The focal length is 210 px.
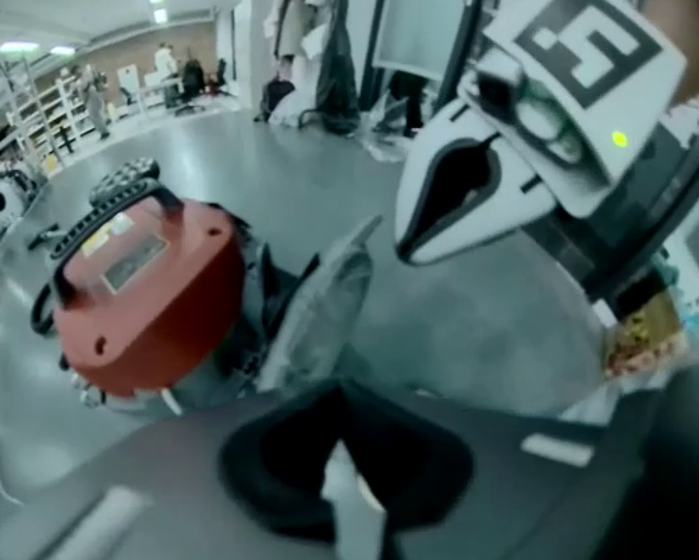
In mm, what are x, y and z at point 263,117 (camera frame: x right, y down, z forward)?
(-872, -1697, 1752)

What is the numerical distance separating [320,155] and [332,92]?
2.768 feet

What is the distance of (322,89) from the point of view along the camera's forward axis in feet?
4.65

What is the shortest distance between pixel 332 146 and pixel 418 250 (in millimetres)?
1592

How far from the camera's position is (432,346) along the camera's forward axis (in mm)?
588

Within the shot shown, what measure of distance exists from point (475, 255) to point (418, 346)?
1.794 feet

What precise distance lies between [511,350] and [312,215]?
3.024 feet

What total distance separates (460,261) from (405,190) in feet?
2.67

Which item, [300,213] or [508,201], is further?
[300,213]

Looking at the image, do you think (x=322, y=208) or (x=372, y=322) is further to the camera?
(x=322, y=208)

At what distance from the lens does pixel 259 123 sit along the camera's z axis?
171.4cm

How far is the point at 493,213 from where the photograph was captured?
0.321 feet

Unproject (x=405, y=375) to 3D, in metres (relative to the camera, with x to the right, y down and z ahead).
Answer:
(0.152, 0.254, 0.528)

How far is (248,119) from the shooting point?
5.955 feet

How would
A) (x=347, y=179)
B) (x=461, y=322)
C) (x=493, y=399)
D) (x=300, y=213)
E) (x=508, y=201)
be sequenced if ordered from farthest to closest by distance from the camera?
(x=347, y=179) → (x=300, y=213) → (x=461, y=322) → (x=493, y=399) → (x=508, y=201)

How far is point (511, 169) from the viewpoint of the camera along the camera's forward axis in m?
0.09

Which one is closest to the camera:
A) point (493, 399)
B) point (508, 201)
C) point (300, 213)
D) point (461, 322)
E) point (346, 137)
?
point (508, 201)

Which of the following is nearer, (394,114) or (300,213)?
(300,213)

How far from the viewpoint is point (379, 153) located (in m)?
1.32

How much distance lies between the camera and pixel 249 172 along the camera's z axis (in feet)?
3.45

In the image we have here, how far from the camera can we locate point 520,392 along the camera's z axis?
534 mm

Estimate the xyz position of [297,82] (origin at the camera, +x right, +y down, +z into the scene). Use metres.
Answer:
(-0.467, -1.867, 1.502)

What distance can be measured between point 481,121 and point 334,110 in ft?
6.87
